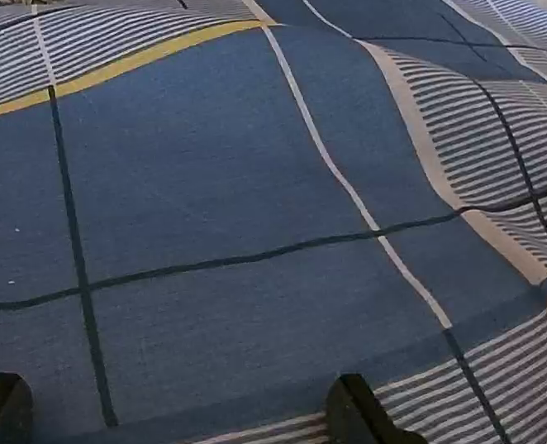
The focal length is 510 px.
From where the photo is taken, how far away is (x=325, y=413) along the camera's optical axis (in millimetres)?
120

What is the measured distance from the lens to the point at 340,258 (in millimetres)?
160

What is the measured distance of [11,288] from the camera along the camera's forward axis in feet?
0.432

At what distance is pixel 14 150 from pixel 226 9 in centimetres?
17.3

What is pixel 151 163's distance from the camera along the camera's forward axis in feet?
0.590

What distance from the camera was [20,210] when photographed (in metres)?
0.154

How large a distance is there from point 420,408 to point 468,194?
0.098 m

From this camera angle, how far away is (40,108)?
196mm

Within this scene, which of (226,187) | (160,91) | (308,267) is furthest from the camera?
(160,91)

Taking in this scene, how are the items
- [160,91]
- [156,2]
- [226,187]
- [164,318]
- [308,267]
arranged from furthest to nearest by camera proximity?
[156,2]
[160,91]
[226,187]
[308,267]
[164,318]

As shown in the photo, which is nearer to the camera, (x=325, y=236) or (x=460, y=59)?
(x=325, y=236)

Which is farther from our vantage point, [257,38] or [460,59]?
[460,59]

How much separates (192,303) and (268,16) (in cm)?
21.6

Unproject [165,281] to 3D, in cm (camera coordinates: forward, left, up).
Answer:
(14.3, 3.1, -1.7)

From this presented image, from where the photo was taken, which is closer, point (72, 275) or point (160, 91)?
point (72, 275)

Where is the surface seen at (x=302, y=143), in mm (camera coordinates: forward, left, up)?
(197, -11, 30)

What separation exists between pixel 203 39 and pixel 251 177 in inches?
2.74

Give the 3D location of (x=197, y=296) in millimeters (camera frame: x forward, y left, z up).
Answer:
(141, 21, -21)

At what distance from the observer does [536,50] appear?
0.336m

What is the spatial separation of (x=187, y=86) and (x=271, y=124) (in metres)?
0.038

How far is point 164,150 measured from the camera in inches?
7.31

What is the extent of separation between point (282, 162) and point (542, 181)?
0.358ft

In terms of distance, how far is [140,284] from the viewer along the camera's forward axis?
0.462 ft
